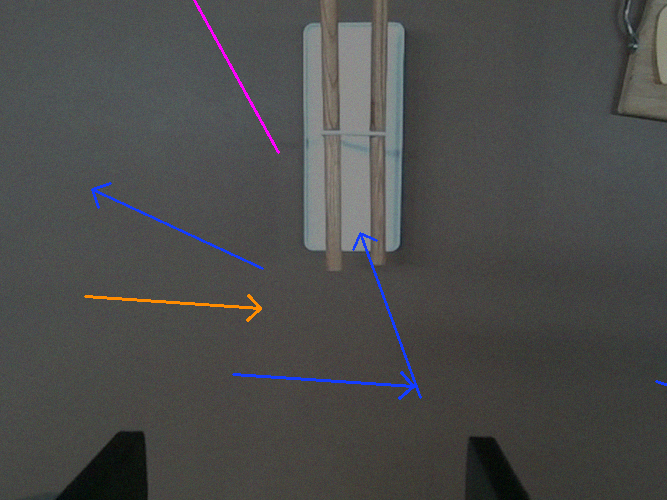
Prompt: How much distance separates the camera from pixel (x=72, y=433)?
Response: ~66.1 cm.

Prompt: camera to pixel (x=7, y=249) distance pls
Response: ~63.2 cm.

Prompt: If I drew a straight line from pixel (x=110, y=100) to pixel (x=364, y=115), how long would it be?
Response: ~27.9 cm.

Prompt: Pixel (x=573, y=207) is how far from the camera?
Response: ~58.9 cm.

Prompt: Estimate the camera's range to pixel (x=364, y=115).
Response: ~58.3 cm.

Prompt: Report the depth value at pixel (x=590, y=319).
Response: ~60.5 cm.

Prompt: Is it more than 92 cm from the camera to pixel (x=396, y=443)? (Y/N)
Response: N.

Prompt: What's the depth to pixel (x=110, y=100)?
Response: ~60.1 cm.

